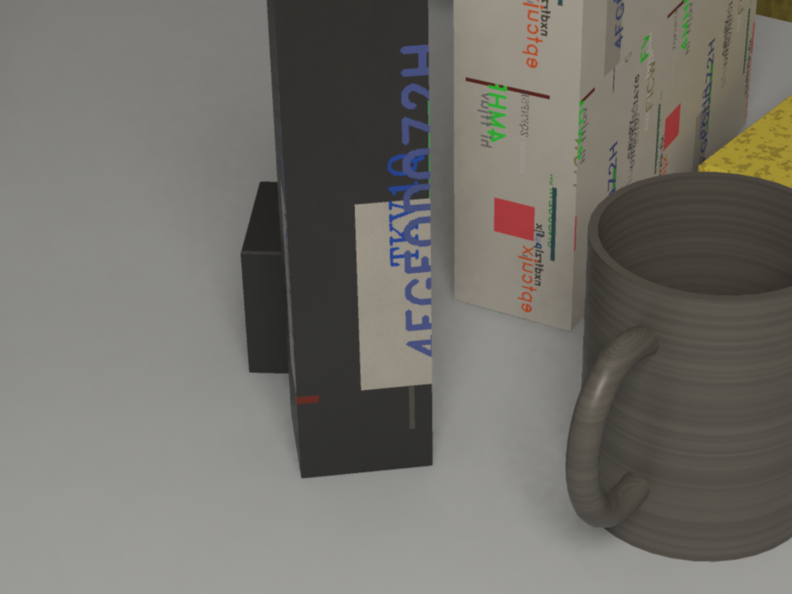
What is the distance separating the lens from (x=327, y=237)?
1.948ft

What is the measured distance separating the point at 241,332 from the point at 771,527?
22.1cm

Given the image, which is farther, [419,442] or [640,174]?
[640,174]

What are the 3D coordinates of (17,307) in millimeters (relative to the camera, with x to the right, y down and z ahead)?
(-147, 4, 738)

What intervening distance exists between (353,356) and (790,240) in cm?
14.6

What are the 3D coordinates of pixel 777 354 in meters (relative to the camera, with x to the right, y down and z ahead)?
(0.113, 0.017, 0.564)

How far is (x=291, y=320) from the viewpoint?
0.614 meters

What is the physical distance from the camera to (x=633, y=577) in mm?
598

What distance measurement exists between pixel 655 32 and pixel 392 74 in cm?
18.2

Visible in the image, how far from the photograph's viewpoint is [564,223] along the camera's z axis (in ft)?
2.271

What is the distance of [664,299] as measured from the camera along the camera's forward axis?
1.827 feet

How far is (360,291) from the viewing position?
0.606 metres

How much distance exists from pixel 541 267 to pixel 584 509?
0.158m

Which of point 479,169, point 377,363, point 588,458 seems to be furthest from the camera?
point 479,169

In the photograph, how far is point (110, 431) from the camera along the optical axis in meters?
0.668

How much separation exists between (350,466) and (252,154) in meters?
0.237

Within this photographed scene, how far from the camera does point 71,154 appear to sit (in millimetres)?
844

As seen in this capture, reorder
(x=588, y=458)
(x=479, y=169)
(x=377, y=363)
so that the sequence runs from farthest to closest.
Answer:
(x=479, y=169), (x=377, y=363), (x=588, y=458)

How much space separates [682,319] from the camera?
0.558 metres

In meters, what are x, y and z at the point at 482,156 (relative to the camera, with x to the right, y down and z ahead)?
(0.032, -0.051, 0.695)

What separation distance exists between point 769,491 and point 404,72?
173 mm

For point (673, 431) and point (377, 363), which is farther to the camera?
point (377, 363)
